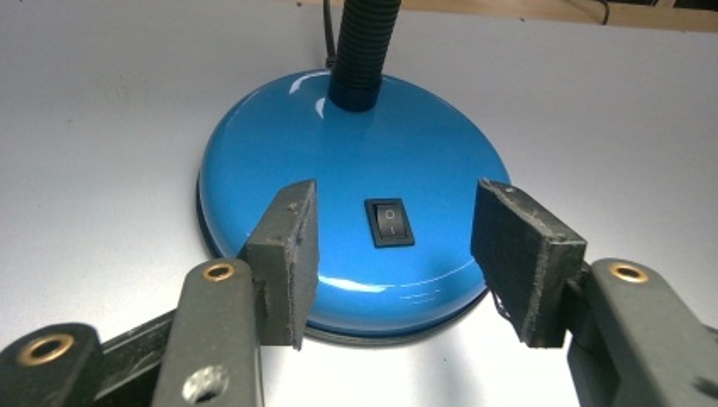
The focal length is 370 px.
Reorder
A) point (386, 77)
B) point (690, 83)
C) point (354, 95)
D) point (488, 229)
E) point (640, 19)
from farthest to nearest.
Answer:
1. point (640, 19)
2. point (690, 83)
3. point (386, 77)
4. point (354, 95)
5. point (488, 229)

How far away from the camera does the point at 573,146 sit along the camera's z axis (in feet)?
0.758

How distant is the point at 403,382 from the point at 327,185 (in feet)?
0.252

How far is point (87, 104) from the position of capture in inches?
7.07

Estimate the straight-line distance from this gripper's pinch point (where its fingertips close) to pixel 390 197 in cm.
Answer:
3.2

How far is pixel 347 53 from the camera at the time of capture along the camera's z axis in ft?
0.512

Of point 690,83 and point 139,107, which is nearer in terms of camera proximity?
point 139,107

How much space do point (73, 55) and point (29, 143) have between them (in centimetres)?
6.9

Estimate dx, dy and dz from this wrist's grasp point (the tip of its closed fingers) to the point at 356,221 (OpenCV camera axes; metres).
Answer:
(-0.011, 0.000, 0.024)

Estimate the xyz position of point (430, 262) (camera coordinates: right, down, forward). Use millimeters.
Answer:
(27, 21, 133)

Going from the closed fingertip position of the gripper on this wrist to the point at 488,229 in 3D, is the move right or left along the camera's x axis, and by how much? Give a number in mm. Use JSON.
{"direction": "right", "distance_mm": 24}

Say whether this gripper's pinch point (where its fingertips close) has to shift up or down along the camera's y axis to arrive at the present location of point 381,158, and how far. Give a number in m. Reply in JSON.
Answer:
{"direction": "up", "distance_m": 0.026}

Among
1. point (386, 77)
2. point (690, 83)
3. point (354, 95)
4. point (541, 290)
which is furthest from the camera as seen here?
point (690, 83)

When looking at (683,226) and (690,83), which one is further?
(690,83)

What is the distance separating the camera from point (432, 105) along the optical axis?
0.609 ft

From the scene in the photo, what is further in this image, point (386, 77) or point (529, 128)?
point (529, 128)

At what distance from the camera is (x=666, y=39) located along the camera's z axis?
1.195ft

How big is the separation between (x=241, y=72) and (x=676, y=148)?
295mm

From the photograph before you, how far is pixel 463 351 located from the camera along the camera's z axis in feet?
0.454

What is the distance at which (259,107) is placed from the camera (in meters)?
0.164

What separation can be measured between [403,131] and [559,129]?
0.131 metres

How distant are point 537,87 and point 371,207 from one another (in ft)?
0.651

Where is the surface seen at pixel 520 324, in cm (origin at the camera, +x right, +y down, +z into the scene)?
(3.6, 2.7, 8.0)

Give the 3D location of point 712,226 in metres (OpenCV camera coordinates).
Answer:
(0.204, 0.014, 0.209)

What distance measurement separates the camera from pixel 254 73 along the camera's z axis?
0.715 feet

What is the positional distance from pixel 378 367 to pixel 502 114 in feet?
0.592

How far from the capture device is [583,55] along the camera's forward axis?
0.312 m
